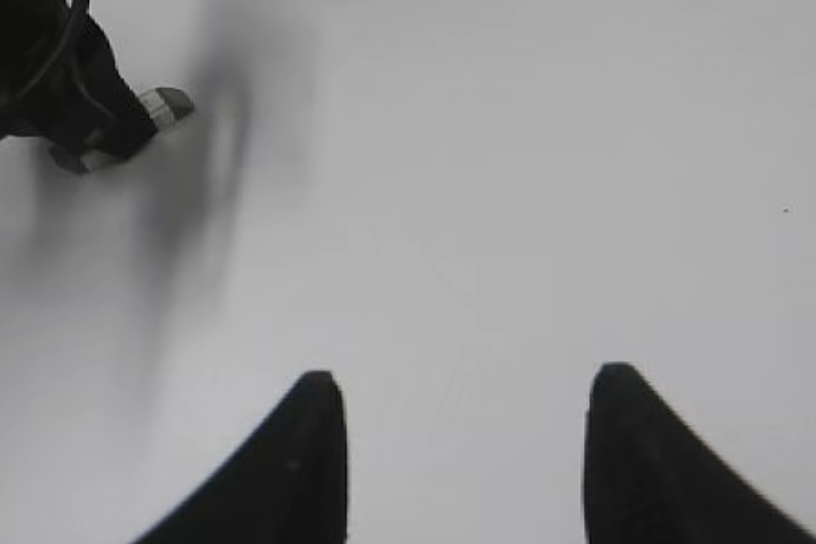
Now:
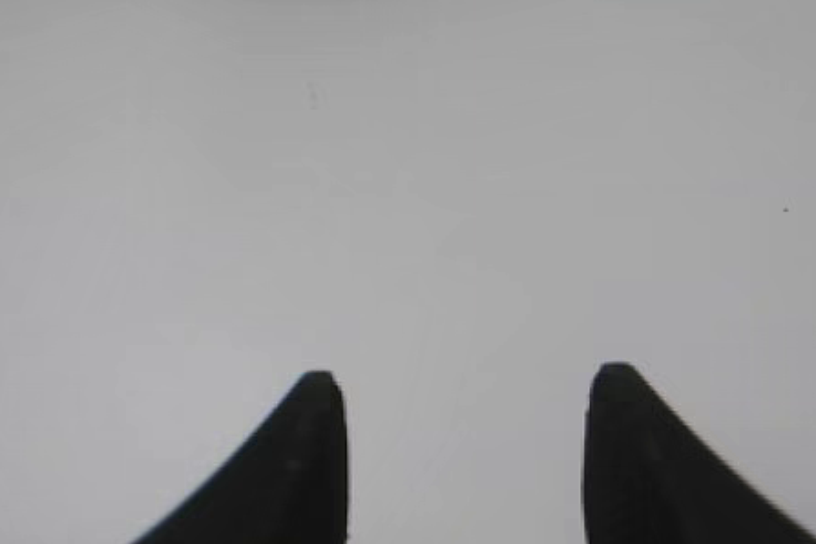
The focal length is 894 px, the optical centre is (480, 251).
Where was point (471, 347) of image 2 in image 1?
[472, 349]
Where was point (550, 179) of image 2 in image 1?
[550, 180]
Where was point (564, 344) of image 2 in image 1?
[565, 346]
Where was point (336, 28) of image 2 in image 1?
[335, 27]
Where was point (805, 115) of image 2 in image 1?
[806, 115]
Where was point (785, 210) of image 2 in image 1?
[786, 211]
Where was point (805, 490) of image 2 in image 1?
[807, 492]
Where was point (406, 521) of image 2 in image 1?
[406, 524]
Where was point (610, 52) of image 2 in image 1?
[610, 51]
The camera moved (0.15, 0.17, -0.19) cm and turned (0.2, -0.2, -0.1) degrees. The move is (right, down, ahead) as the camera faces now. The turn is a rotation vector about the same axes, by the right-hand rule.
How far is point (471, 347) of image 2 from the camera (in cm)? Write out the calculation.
Match in image 1: (472, 349)
Lens distortion: small
Corrected for the turn = (472, 349) rotated by (-0.2, 0.2, 0.1) degrees = (475, 352)
Shift in y = 352 − 347 = 5 px, too small to triangulate
Depth by eye ≈ 35.9 cm
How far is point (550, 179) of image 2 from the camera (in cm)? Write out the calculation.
Match in image 1: (550, 180)
Lens distortion: small
Corrected for the turn = (550, 180) rotated by (-0.2, 0.2, 0.1) degrees = (553, 183)
Shift in y = 183 − 179 = 4 px, too small to triangulate
Depth by eye ≈ 40.1 cm
